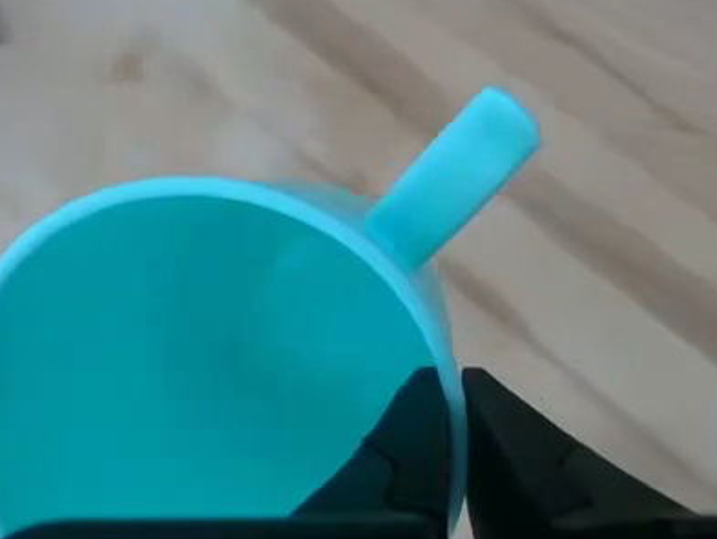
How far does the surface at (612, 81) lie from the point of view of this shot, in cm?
approx. 25.7 cm

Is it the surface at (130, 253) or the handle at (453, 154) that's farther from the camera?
the surface at (130, 253)

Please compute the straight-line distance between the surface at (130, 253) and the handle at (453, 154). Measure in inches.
approx. 2.6 in

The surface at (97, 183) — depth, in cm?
approx. 37.7 cm

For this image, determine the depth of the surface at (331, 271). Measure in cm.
approx. 14.8 cm

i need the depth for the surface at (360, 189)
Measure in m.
approx. 0.306 m

